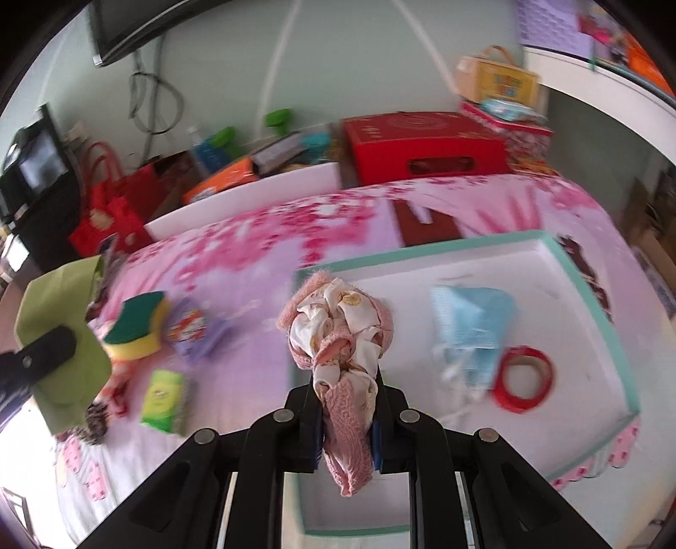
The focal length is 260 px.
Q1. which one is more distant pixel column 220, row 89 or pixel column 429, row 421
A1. Pixel column 220, row 89

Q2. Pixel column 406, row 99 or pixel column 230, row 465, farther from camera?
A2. Pixel column 406, row 99

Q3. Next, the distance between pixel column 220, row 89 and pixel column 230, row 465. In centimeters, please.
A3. ~75.8 centimeters

